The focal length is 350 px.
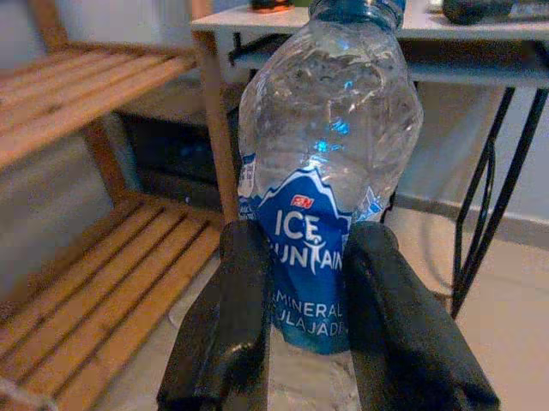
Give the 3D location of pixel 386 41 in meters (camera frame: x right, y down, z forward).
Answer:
(0.030, -0.046, 0.097)

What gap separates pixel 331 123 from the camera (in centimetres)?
8.6

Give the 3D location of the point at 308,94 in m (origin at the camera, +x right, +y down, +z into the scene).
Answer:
(0.008, -0.028, 0.089)

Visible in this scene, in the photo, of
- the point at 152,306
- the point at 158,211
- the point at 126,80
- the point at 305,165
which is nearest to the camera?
the point at 305,165

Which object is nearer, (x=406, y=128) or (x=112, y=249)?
(x=406, y=128)

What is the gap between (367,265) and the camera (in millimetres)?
72

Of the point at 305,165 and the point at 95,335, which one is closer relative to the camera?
the point at 305,165

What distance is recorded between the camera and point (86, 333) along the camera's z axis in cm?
75.5

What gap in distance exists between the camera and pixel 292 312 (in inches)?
3.24

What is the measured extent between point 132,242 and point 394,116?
3.171 ft

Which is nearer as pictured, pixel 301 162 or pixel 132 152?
pixel 301 162

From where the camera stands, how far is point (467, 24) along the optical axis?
1.619 ft

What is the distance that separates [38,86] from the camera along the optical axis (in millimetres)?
620

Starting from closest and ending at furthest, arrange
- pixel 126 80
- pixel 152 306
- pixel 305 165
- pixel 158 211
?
pixel 305 165, pixel 126 80, pixel 152 306, pixel 158 211

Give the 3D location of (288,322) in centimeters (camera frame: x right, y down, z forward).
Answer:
(0.3, 2.9, 8.4)

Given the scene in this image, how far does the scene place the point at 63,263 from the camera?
2.930 feet

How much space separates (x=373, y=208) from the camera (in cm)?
9.3

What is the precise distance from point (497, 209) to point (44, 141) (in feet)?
2.583

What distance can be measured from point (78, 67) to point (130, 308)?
538 mm

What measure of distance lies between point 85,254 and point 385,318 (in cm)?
101.7

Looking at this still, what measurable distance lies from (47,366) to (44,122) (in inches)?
20.01

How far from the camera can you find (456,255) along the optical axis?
864 mm

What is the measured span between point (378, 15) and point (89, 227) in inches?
42.88
